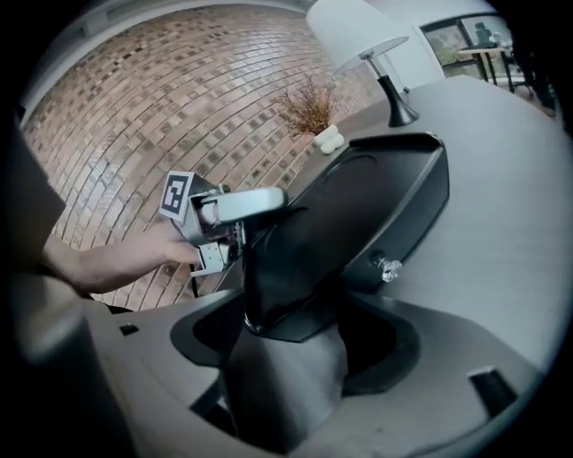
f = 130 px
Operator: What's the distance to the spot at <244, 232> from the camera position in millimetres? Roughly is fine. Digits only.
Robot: 207
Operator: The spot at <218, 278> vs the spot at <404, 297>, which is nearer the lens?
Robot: spot at <404, 297>
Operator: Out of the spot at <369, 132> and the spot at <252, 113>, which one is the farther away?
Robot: spot at <252, 113>
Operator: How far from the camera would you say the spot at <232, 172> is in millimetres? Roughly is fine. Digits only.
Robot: 531
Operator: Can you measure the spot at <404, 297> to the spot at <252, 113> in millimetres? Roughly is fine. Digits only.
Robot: 823
